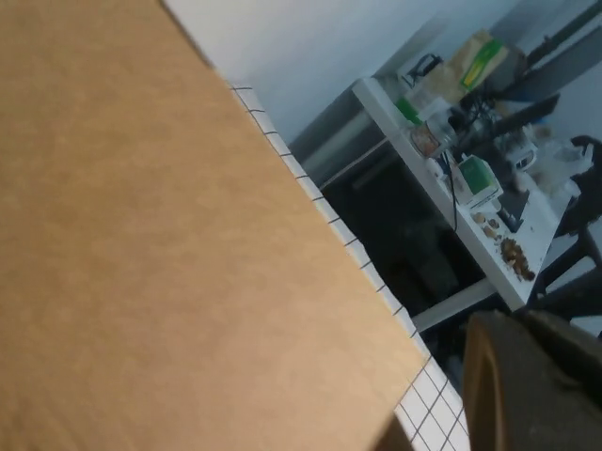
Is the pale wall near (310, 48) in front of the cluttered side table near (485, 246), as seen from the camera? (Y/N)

Y

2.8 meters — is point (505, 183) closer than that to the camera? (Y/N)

Y

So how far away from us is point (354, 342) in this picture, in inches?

7.7 inches

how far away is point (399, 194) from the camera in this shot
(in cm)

160.7 centimeters

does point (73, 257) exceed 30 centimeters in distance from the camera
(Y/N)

N

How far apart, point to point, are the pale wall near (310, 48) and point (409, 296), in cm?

104.8 centimeters

